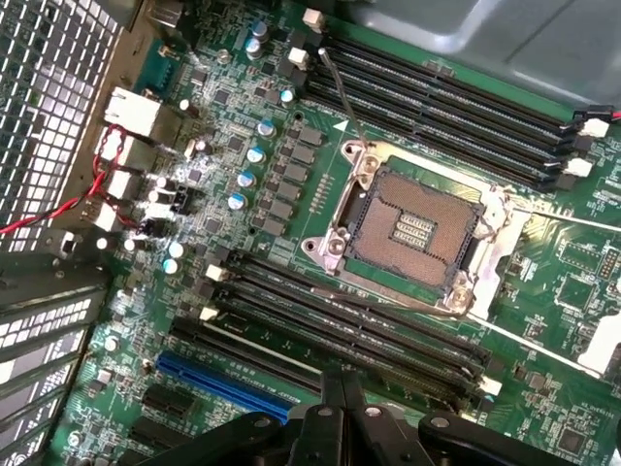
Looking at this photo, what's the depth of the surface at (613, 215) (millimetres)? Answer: About 198 millimetres from the camera.
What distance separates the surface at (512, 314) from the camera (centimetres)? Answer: 20.2 centimetres, roughly.
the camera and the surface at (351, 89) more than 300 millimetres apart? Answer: No
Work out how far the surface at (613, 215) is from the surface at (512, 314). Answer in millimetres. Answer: 73 millimetres
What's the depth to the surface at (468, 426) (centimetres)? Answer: I'd estimate 9.7 centimetres.
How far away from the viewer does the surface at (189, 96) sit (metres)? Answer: Around 0.209 metres.
